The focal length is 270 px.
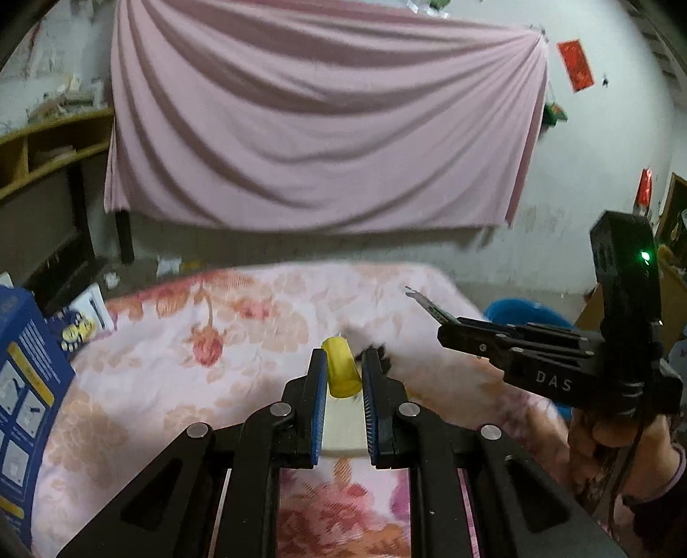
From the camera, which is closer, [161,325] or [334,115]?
[161,325]

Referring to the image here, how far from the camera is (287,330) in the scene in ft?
0.736

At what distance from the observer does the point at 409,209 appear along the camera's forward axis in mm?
1044

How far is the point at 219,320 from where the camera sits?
210mm

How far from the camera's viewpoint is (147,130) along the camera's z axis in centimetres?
63.8

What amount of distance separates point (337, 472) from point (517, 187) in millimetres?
1328

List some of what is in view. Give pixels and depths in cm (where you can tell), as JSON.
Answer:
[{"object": "small yellow cylinder", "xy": [340, 373], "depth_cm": 10.9}, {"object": "pink curtain", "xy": [322, 122], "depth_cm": 83.5}, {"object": "flowered bedspread", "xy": [234, 352], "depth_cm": 18.7}, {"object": "blue box", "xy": [12, 379]}]

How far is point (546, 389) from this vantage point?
0.300 feet

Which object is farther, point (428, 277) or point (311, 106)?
point (311, 106)

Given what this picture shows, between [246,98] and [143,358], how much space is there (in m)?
0.907

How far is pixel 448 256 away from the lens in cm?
130.4

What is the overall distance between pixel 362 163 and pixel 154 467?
101.6 cm

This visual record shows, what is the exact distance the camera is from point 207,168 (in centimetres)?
79.3

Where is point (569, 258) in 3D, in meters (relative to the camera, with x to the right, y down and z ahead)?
(1.638, -0.168, 1.465)

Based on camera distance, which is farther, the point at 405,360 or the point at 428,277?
the point at 428,277

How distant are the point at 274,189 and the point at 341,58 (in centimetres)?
53.9

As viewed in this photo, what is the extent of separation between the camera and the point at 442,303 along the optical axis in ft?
0.949

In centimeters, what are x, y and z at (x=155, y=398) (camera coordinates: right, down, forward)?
(-11.5, 7.2, 12.5)
